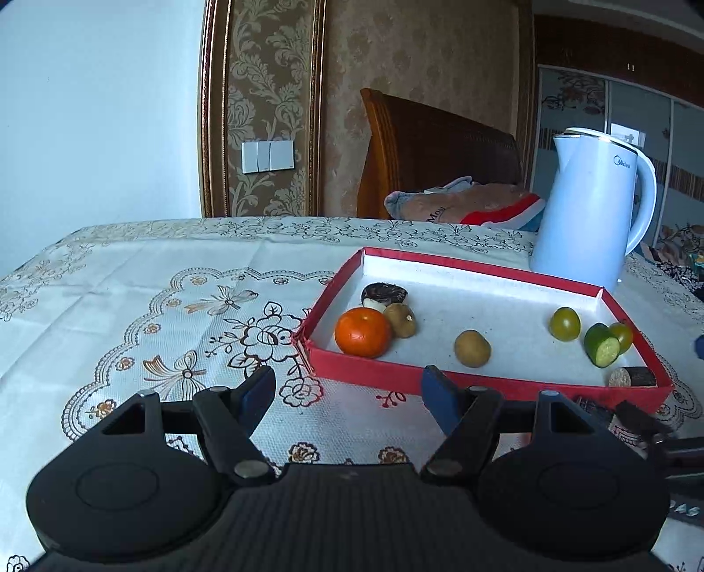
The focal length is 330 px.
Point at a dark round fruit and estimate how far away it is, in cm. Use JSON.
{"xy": [384, 294], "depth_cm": 30.5}
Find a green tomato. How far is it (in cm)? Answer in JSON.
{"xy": [564, 324], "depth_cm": 26.9}
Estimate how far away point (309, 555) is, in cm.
3.8
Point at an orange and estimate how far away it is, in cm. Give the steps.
Location: (363, 332)
Endpoints: (334, 327), (391, 338)
Size in the image = sqrt((391 - 334)^2 + (338 - 327)^2) = 58 px
Physical size: about 4.4 cm
Depth = focal length * physical size / size in the image = 330 * 4.4 / 58 = 25.0 cm
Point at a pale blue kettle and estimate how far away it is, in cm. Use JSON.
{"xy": [590, 220], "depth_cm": 34.4}
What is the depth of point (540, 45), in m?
2.354
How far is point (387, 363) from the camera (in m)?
0.209
